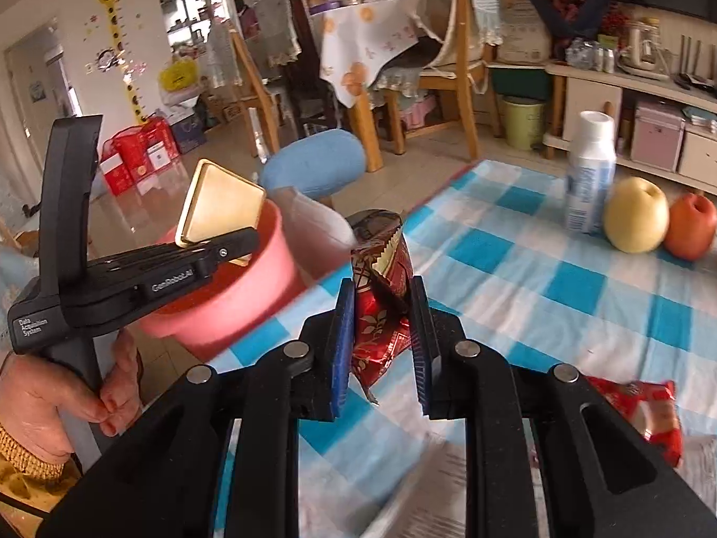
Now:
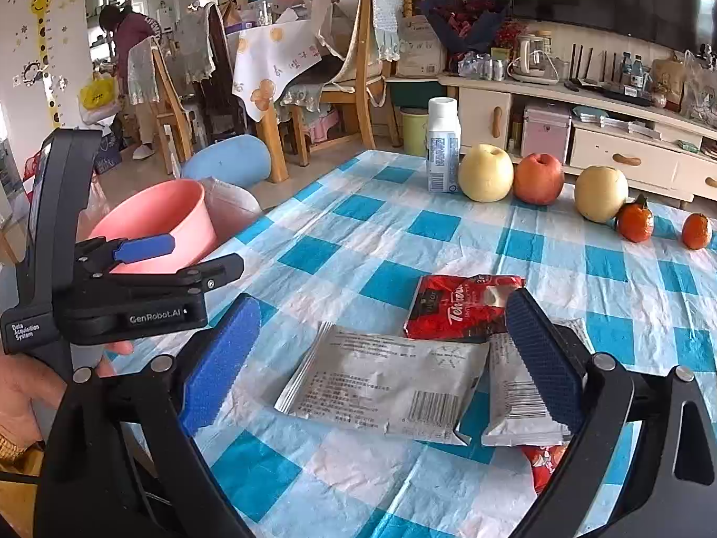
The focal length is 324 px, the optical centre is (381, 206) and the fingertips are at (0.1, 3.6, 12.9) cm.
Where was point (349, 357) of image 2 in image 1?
[460, 496]
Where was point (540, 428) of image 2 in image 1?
out of view
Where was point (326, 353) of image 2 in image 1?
[432, 484]
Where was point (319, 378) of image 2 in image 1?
[419, 516]
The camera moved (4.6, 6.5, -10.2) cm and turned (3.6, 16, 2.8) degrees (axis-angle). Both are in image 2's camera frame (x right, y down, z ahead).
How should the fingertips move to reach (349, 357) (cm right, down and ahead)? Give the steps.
Match in image 1: (460, 496)
Lens distortion: too large to triangulate
Depth ≈ 23.3 cm
Right of the camera ≈ -2.6 cm
Down from the camera ≈ 11.9 cm
Offset = (right, down, depth) − fingertips = (-2.6, 11.9, 23.3) − (0.1, 3.6, 12.9) = (-2.7, 8.3, 10.4) cm
Between the fingers? no
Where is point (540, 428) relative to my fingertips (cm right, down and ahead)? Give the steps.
Match in image 1: out of view, so can't triangulate
Depth ≈ 14.1 cm
Right of the camera ≈ 9.4 cm
Down from the camera ≈ 13.2 cm
Offset = (right, down, depth) − fingertips = (9.4, 13.2, 14.1) − (0.1, 3.6, 12.9) = (9.3, 9.6, 1.2) cm
Between the fingers? no
